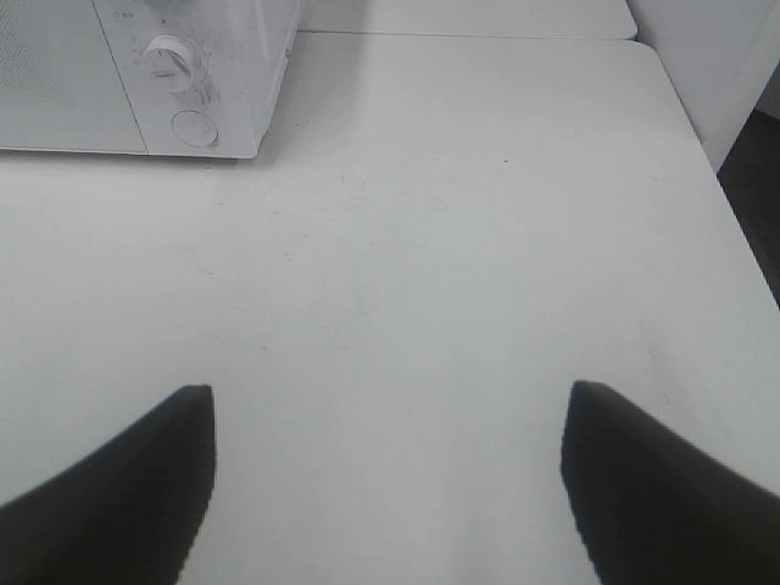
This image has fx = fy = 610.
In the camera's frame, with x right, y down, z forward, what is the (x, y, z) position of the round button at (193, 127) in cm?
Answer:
(-16.0, -11.6, 49.7)
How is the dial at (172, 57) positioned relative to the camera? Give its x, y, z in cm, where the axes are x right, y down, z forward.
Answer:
(-15.3, -14.9, 43.3)
